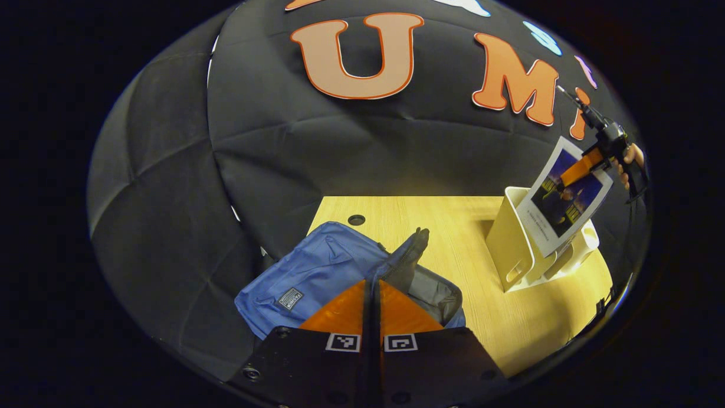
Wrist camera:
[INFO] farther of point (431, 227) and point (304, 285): point (431, 227)
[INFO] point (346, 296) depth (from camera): 11.2 cm
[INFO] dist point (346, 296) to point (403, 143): 52.3 cm
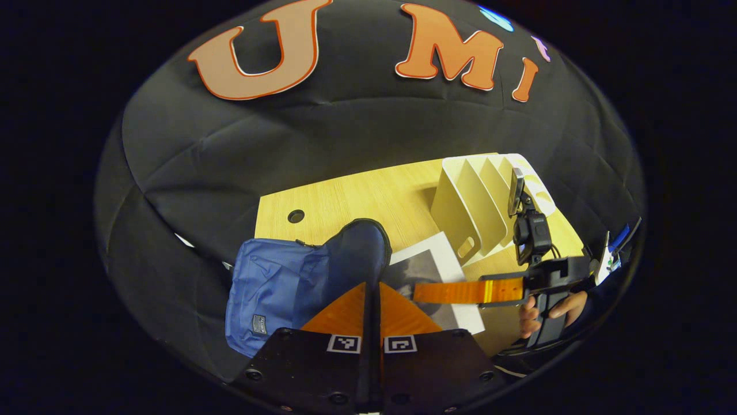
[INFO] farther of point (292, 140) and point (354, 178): point (354, 178)
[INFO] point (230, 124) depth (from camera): 31.9 cm
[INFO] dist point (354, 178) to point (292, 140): 27.8 cm
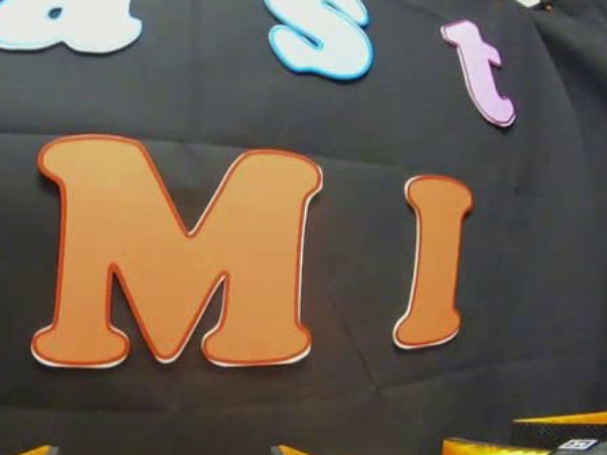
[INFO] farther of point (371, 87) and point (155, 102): point (371, 87)
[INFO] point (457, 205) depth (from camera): 63.6 cm
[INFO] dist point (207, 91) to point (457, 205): 40.1 cm
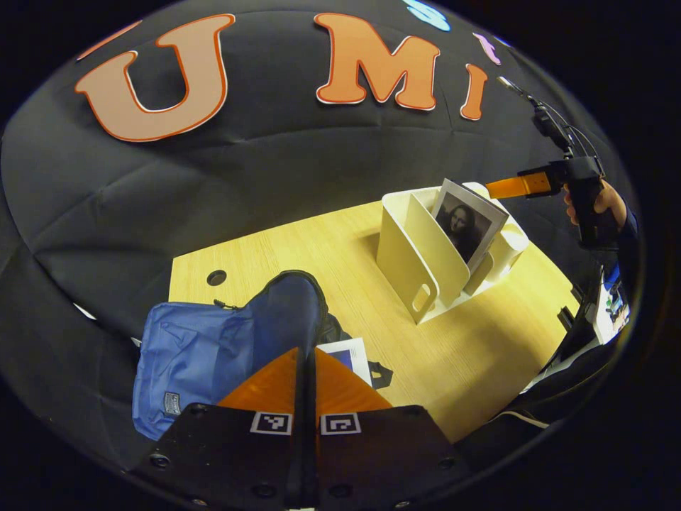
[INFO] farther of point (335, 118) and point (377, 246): point (377, 246)
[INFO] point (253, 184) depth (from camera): 50.2 cm
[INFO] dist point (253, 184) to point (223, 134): 16.9 cm
